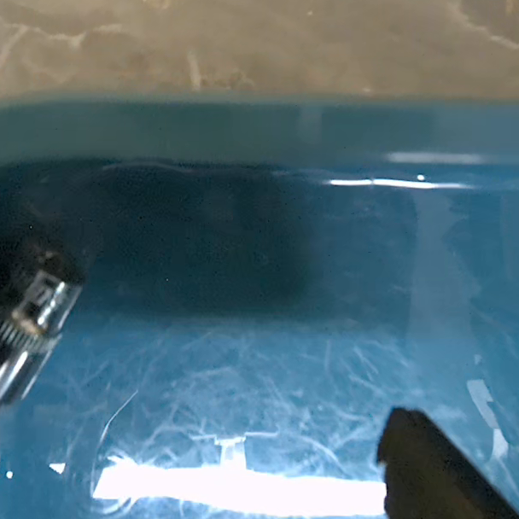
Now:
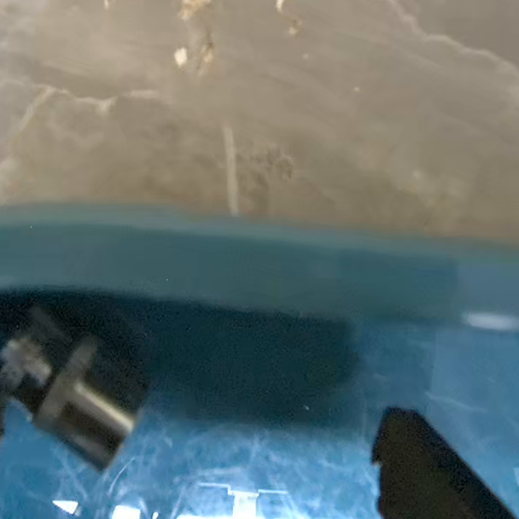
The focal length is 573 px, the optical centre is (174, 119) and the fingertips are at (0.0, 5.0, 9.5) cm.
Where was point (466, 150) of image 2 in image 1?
[410, 65]
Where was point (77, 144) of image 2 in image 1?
[51, 79]
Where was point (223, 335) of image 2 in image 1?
[196, 245]
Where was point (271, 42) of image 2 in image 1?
out of view
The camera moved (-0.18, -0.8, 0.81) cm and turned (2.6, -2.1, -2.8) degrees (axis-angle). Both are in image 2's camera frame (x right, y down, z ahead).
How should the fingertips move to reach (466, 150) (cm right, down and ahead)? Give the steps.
Same point in image 1: (410, 65)
Lens distortion: small, but non-square pixels can throw off triangulation
Estimated depth ≈ 10.6 cm
Right of the camera = (x − centre x) × depth / focal length = (466 − 174) × 10.6 / 573 = 5.4 cm
Down from the camera = (y − centre y) × depth / focal length = (150 − 119) × 10.6 / 573 = 0.6 cm
From the fingertips = (right, down, depth) − fingertips = (5.4, 0.6, 10.6) − (0.0, 5.0, 9.5) = (5.4, -4.4, 1.1) cm
Between the fingers? no
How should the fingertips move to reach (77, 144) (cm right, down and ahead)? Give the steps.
Same point in image 1: (51, 79)
Lens distortion: small
Without the rotation = (51, 79) rotated by (-2.6, 2.1, 2.8) degrees = (75, 100)
Disparity in y = 100 − 144 = -44 px
Pixels from centre = 100 − 119 = -19 px
Depth = (focal length × move down − pixels from centre × move ahead) / disparity = (573 × (-0.8) − (-19) × 0.81) / (-44) = (-458.4 − (-15.39)) / (-44) = -443.01 / (-44) = 10.1 cm
Right of the camera = (x − centre x) × depth / focal length = (77 − 174) × 10.1 / 573 = -1.7 cm
Down from the camera = (y − centre y) × depth / focal length = (144 − 119) × 10.1 / 573 = 0.4 cm
From the fingertips = (right, down, depth) − fingertips = (-1.7, 0.4, 10.1) − (0.0, 5.0, 9.5) = (-1.7, -4.6, 0.6) cm
Between the fingers? no
